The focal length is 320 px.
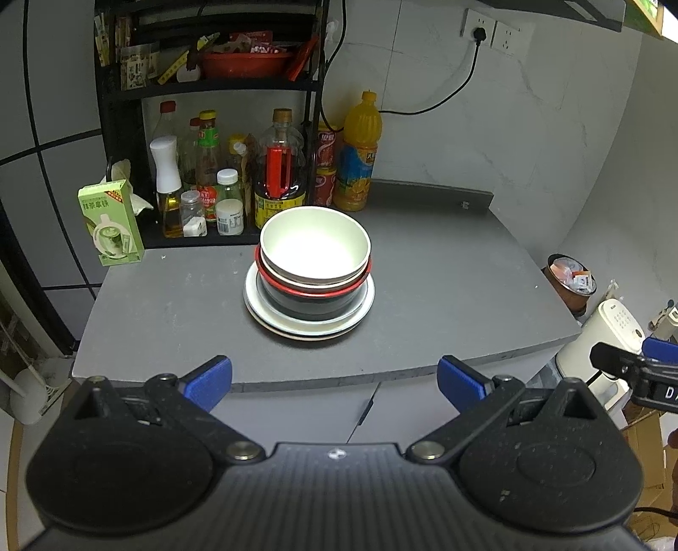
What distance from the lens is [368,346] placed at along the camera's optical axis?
47.4 centimetres

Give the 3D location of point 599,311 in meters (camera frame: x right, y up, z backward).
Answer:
(0.728, -0.084, -0.644)

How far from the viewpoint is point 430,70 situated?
23.61 inches

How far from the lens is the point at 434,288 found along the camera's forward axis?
23.25 inches

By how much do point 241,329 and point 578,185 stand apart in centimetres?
125.6

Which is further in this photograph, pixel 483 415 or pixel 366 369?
pixel 366 369

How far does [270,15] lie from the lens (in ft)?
1.47

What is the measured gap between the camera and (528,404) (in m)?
0.08

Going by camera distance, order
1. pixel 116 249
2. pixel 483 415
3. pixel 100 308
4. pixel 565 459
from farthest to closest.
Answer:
pixel 116 249
pixel 100 308
pixel 483 415
pixel 565 459

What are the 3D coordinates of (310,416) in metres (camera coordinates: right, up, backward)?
(-0.048, -0.247, -0.539)

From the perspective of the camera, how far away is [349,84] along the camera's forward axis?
23.91 inches

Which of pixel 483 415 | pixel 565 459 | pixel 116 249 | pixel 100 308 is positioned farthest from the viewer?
pixel 116 249

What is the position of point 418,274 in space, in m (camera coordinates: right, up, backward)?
(0.162, 0.014, -0.615)

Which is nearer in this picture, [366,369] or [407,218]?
[366,369]

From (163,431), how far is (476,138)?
35.94 inches

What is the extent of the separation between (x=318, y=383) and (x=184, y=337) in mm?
214

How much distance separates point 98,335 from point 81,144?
0.52 metres

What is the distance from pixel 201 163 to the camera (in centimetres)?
53.1

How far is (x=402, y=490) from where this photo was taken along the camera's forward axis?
47 millimetres

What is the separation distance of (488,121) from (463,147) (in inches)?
4.27

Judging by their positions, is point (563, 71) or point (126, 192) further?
point (563, 71)

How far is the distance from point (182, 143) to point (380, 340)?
1.711 feet

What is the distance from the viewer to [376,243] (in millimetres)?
667
